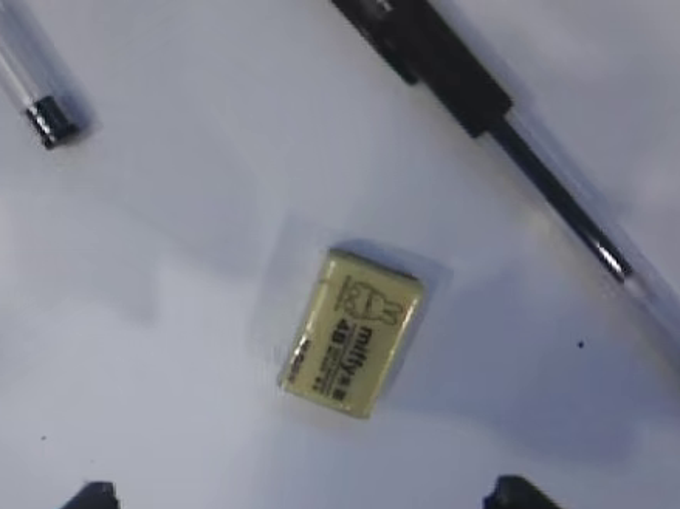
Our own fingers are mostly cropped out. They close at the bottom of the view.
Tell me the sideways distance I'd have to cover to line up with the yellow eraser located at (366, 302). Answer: right 0.015 m
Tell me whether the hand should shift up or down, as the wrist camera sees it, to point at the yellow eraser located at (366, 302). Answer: up
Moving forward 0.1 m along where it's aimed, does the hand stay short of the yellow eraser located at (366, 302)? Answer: nope
